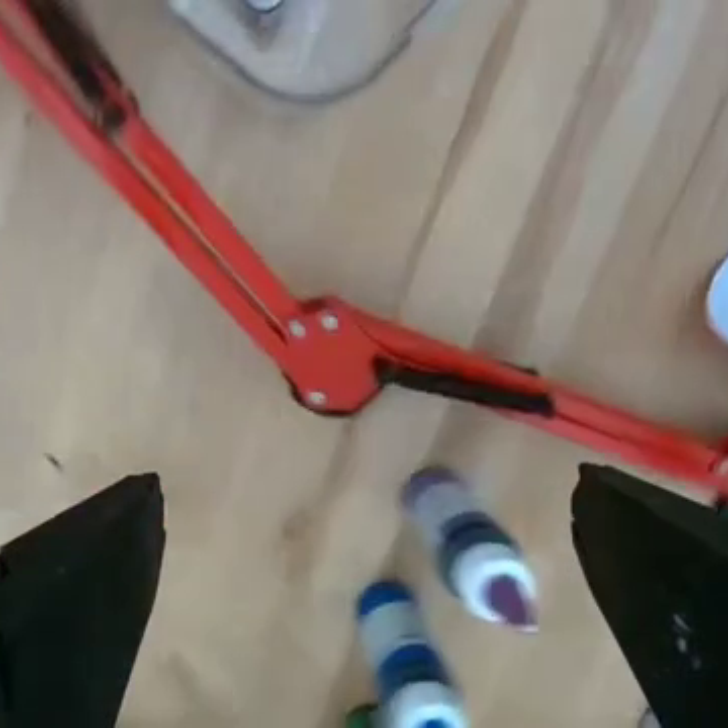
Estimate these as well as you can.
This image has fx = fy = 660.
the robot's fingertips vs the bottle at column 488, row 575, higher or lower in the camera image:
higher
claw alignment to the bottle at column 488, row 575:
6 cm to the right, then 11 cm down
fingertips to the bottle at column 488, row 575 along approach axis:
12 cm
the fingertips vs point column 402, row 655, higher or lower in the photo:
higher
